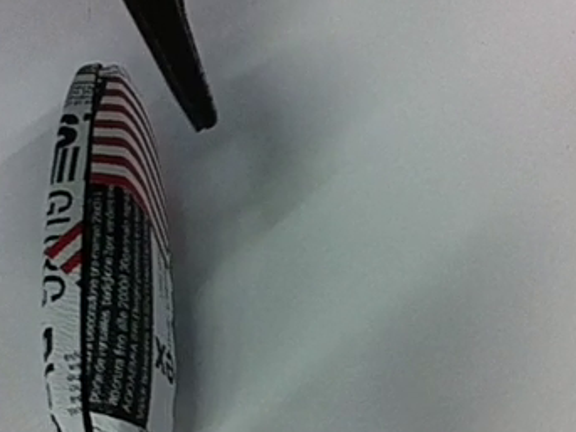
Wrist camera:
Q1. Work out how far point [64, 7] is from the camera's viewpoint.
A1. About 13.0 inches

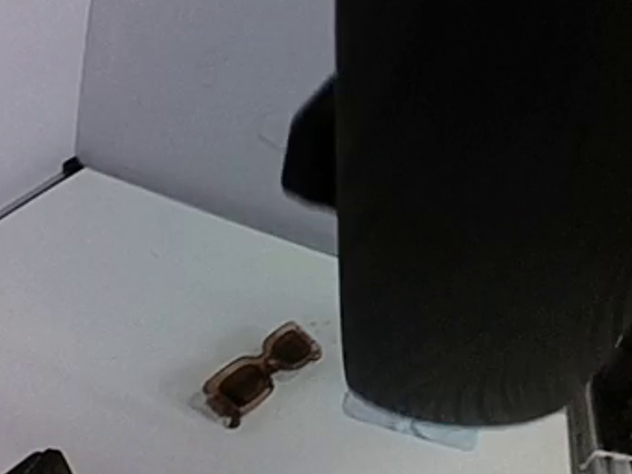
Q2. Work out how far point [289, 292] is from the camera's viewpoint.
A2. About 29.5 inches

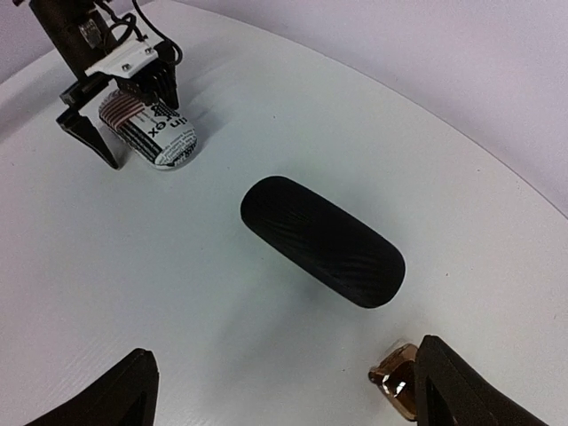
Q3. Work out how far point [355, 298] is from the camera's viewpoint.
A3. About 9.7 inches

